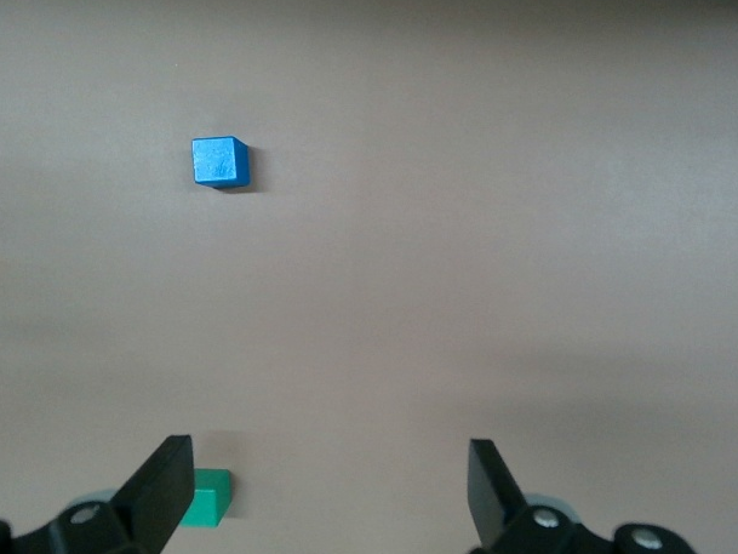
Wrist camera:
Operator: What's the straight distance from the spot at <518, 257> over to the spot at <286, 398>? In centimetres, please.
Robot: about 33.5 cm
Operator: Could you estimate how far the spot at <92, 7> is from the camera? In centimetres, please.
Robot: about 55.7 cm
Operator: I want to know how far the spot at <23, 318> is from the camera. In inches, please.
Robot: about 23.5 in
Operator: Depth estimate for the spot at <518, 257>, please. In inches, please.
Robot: about 22.2 in
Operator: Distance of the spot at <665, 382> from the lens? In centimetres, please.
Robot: about 57.1 cm
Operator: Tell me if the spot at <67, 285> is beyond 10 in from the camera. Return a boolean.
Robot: true
